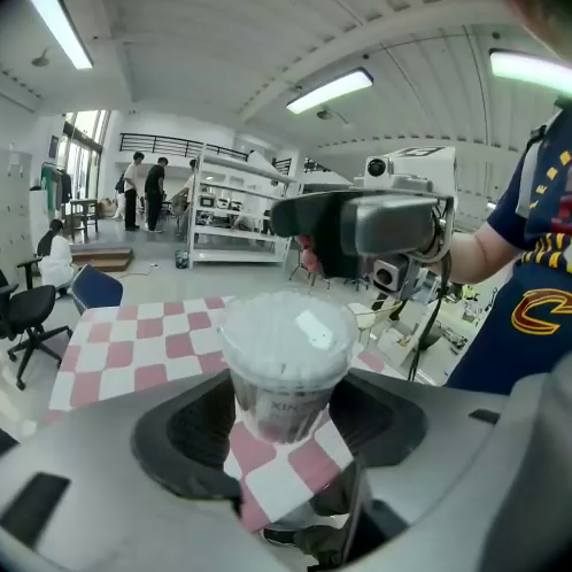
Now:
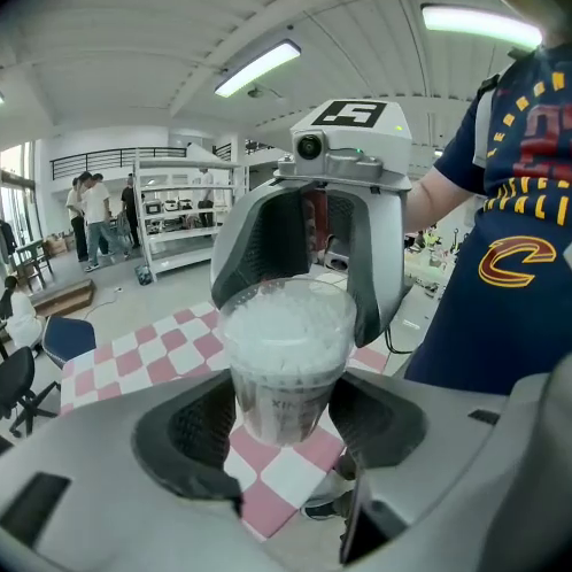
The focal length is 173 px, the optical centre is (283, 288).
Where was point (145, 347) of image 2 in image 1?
[169, 319]
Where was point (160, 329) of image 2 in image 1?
[188, 307]
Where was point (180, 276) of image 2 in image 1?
[216, 269]
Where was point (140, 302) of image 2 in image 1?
[173, 282]
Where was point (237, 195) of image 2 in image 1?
hidden
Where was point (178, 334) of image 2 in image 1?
[204, 317]
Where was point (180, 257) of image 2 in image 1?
[220, 253]
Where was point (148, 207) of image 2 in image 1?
[203, 199]
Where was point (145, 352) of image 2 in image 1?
[168, 323]
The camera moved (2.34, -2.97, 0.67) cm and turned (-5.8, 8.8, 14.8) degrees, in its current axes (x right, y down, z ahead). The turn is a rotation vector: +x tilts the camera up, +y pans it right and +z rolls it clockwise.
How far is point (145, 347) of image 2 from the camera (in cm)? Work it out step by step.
Match in image 1: (169, 319)
Lens distortion: too large to triangulate
Depth ≈ 40.1 cm
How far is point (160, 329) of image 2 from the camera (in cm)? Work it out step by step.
Match in image 1: (188, 307)
Lens distortion: too large to triangulate
Depth ≈ 47.3 cm
